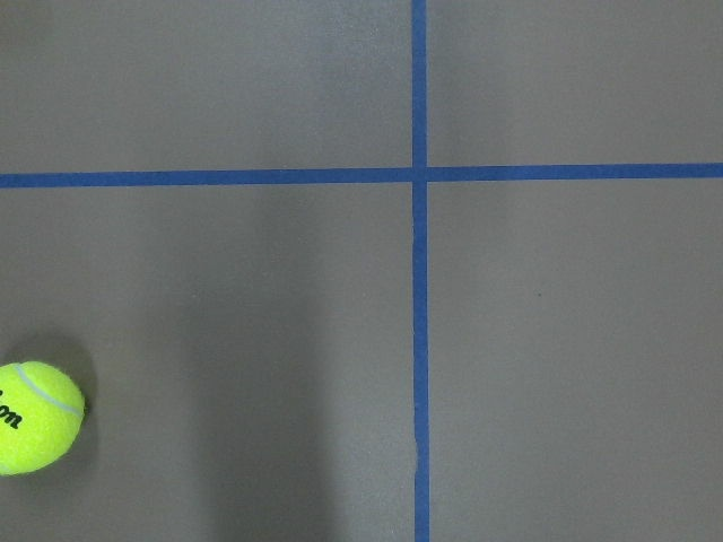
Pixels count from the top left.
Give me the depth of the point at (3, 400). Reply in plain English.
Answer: It's roughly 30cm from the lens.
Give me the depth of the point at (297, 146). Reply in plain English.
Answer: It's roughly 37cm from the lens.
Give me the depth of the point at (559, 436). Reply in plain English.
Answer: It's roughly 36cm from the lens.
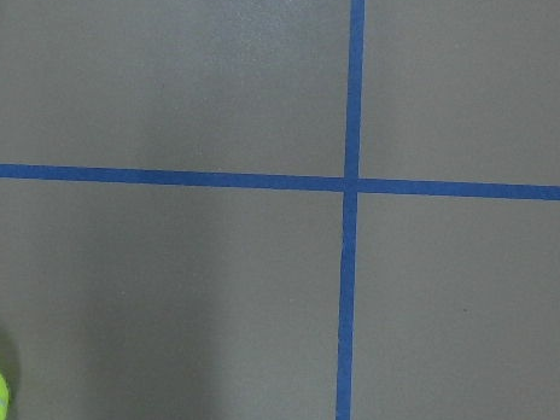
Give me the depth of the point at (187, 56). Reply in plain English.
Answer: It's roughly 40cm from the lens.
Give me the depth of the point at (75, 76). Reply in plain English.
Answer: It's roughly 40cm from the lens.
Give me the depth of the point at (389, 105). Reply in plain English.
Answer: It's roughly 41cm from the lens.
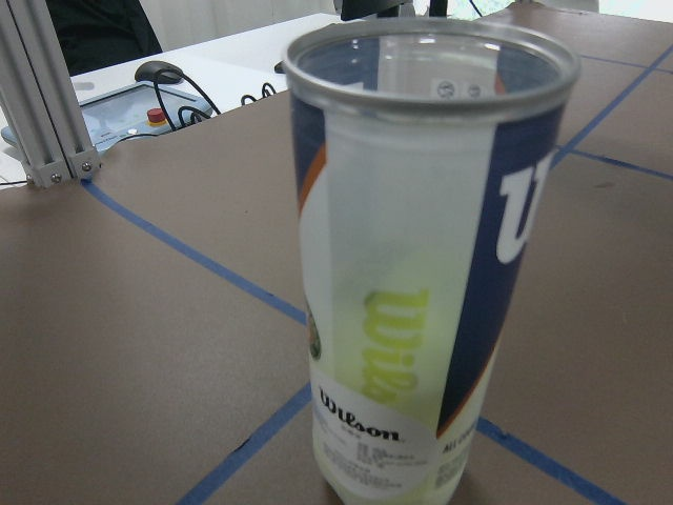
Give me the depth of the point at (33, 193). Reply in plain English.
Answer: It's roughly 50cm from the lens.
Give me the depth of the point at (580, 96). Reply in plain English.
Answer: It's roughly 70cm from the lens.
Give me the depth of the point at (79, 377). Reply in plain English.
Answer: It's roughly 31cm from the lens.
